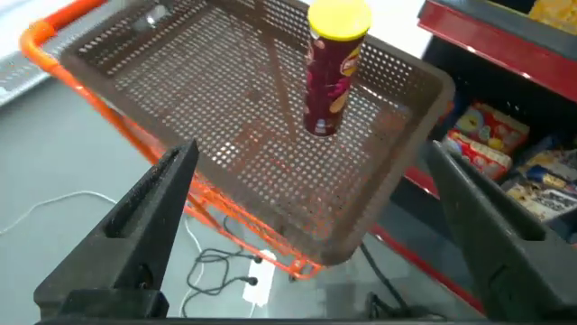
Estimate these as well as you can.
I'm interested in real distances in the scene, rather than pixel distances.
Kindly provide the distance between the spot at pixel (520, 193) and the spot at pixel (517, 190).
About 13 mm, straight-line.

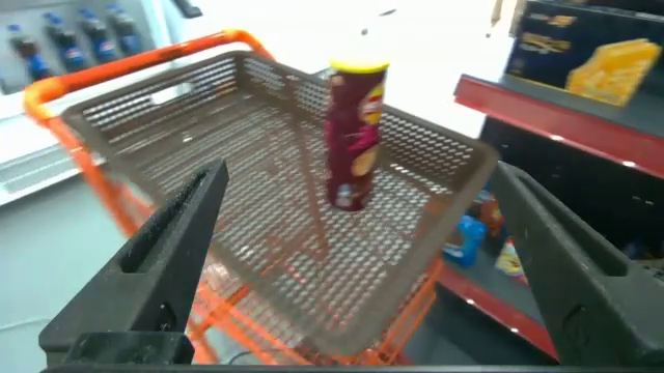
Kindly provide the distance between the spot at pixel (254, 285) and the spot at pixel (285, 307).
About 43 mm, straight-line.

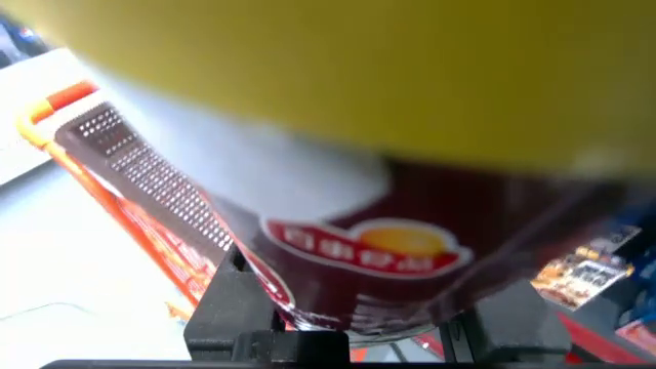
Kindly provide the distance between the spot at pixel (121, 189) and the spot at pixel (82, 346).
About 1017 mm, straight-line.

